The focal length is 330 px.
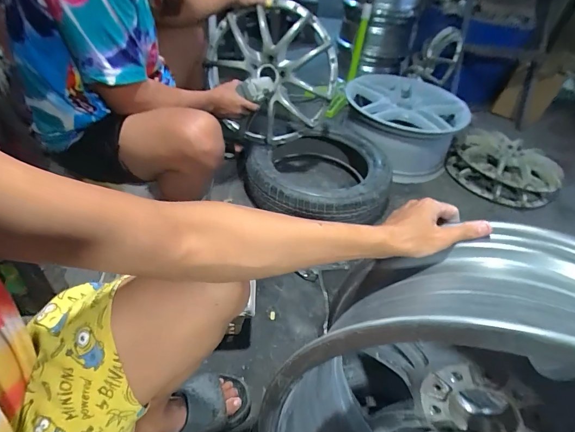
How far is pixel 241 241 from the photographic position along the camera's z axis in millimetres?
341

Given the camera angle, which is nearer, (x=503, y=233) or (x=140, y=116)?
(x=503, y=233)

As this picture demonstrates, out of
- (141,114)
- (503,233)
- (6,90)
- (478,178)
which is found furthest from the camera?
(478,178)

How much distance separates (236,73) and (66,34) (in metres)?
0.56

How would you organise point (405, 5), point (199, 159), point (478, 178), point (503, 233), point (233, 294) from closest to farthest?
point (233, 294) < point (503, 233) < point (199, 159) < point (478, 178) < point (405, 5)

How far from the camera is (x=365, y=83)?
1.47 m

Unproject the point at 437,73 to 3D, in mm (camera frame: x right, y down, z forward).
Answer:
(724, -686, 1581)

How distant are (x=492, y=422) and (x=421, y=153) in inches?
42.70

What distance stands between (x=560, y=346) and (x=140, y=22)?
0.82m

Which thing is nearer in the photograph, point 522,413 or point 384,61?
point 522,413

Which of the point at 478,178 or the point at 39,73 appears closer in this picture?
the point at 39,73

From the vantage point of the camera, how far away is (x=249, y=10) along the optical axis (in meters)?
1.03

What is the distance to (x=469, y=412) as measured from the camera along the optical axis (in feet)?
1.56

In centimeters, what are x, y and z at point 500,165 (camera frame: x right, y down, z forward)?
(84.3, -20.0, 129.8)

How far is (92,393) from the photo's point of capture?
349mm

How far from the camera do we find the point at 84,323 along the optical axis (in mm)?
351

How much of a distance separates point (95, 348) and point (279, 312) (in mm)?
579

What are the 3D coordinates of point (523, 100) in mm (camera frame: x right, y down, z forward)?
(1292, -631, 1795)

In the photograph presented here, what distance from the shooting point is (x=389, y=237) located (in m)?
0.40

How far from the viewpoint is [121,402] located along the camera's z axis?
36.3 cm

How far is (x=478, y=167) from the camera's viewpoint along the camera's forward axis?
1391 mm

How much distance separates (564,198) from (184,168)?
1.86 m

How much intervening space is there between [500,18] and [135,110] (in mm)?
1794
